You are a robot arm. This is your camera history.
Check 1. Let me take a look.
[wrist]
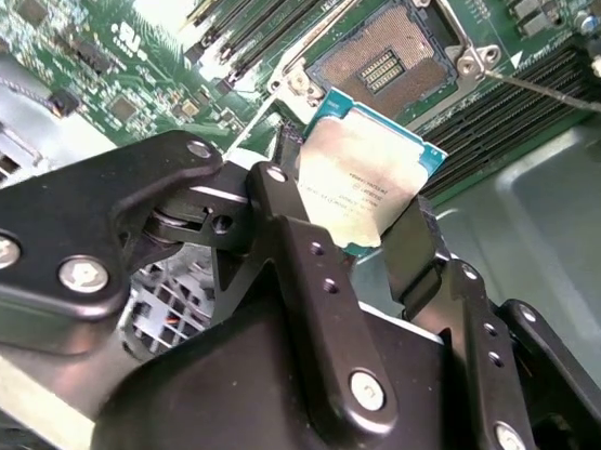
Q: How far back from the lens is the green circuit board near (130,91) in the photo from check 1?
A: 230 millimetres
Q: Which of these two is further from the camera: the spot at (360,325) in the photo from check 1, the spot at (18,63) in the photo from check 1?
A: The spot at (18,63) in the photo from check 1
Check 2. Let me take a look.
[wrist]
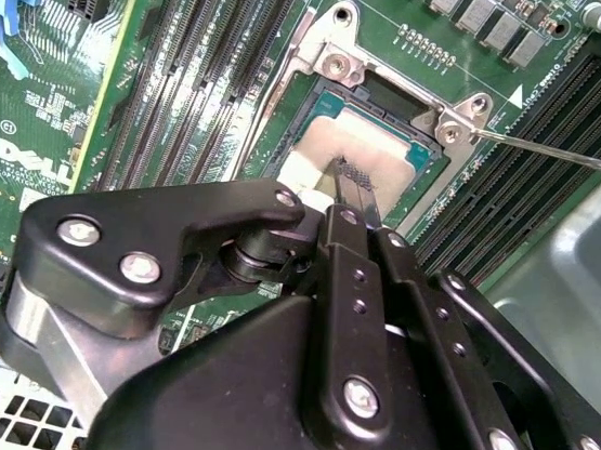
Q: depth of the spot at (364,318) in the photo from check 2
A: 80 millimetres
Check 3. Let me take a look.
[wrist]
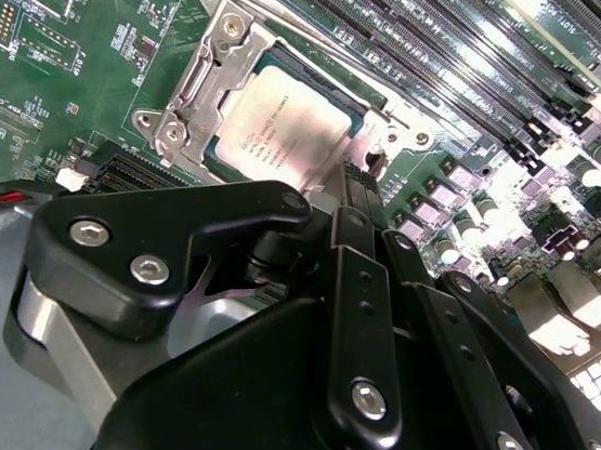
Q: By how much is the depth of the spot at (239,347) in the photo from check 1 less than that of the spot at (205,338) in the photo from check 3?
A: 131 millimetres
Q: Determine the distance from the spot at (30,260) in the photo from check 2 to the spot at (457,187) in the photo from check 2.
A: 142 millimetres
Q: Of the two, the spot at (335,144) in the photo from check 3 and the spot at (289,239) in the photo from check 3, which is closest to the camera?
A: The spot at (289,239) in the photo from check 3
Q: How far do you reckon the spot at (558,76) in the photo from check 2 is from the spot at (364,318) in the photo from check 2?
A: 118 millimetres
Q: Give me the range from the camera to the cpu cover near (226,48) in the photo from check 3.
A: 149 millimetres
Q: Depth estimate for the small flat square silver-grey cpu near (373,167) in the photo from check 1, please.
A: 141 millimetres
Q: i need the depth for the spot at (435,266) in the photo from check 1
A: 126 millimetres
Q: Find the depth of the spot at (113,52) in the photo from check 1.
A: 218 millimetres
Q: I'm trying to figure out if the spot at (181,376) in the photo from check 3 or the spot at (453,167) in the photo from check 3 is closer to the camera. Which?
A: The spot at (181,376) in the photo from check 3
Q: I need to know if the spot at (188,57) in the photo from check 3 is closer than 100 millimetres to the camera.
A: Nope
